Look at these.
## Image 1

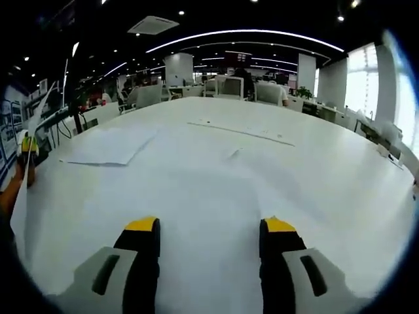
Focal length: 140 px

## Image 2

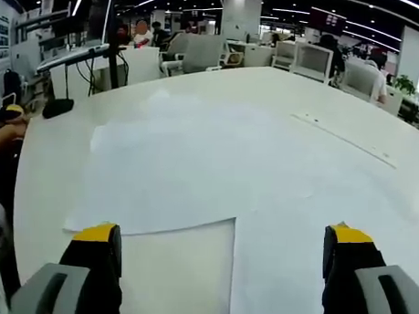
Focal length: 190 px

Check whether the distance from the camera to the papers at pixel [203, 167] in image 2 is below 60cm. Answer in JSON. {"value": true}
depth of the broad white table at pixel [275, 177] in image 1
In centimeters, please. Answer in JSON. {"value_cm": 17.5}
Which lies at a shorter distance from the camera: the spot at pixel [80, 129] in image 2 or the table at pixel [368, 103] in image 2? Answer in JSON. {"value": "spot at pixel [80, 129] in image 2"}
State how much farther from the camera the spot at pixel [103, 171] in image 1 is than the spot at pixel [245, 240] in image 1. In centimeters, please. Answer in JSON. {"value_cm": 8.0}
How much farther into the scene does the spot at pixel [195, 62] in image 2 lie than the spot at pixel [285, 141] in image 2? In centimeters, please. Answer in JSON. {"value_cm": 163.2}
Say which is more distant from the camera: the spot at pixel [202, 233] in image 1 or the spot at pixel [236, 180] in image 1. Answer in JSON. {"value": "spot at pixel [236, 180] in image 1"}
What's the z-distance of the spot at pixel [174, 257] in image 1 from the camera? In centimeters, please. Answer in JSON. {"value_cm": 8.7}
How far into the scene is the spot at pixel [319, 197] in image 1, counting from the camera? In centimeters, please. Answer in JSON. {"value_cm": 13.4}
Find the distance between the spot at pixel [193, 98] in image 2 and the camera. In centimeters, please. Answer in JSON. {"value_cm": 46.7}
